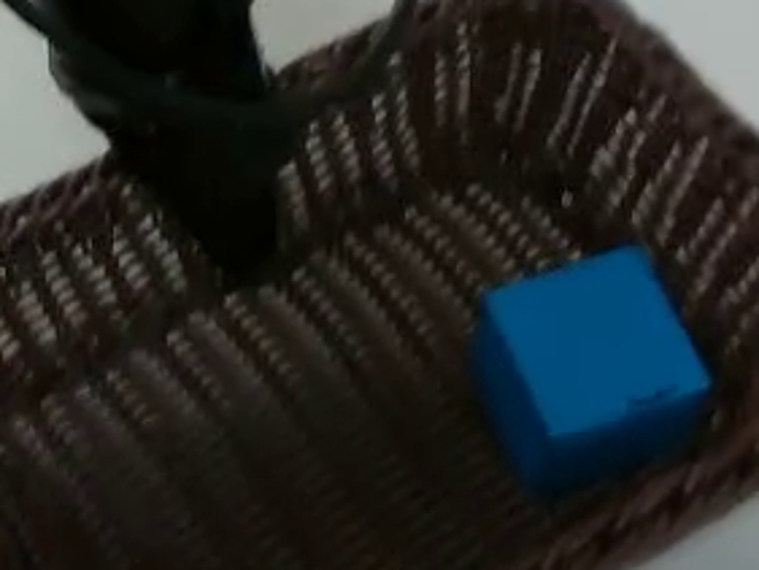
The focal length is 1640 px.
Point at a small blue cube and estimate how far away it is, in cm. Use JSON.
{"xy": [592, 382], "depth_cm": 49.3}
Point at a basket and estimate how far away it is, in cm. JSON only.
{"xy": [82, 433], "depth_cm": 55.2}
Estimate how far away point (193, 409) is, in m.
0.557
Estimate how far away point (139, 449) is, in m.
0.548
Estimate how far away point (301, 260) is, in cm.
59.2
